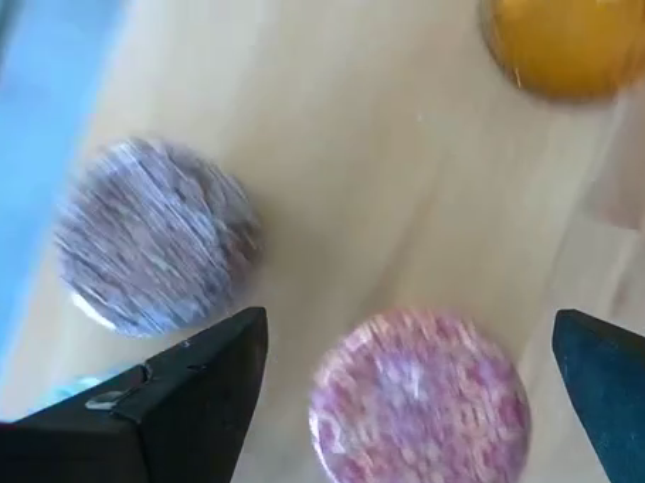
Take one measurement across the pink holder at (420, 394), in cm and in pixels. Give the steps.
Real span ≈ 5.9 cm
Opposite edges: (309, 410), (529, 410)
Span in pixels = 529 - 309 = 220 px
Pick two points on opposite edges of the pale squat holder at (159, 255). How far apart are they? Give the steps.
Real span ≈ 5.9 cm
Opposite edges: (109, 327), (203, 158)
Span in pixels = √((203 - 109)² + (327 - 158)²) = 193 px
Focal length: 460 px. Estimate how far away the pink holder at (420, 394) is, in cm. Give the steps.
Distance = focal length · real span / span in pixels = 460 · 5.9 / 220 = 12.3 cm
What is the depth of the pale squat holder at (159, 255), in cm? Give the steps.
Distance = focal length · real span / span in pixels = 460 · 5.9 / 193 = 14.1 cm
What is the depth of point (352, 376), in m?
0.12
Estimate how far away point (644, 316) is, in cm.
28.5
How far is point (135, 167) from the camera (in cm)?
13.8
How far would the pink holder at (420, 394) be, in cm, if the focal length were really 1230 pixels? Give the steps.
Distance = focal length · real span / span in pixels = 1230 · 5.9 / 220 = 33.0 cm
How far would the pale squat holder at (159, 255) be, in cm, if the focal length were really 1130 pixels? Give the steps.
Distance = focal length · real span / span in pixels = 1130 · 5.9 / 193 = 34.5 cm
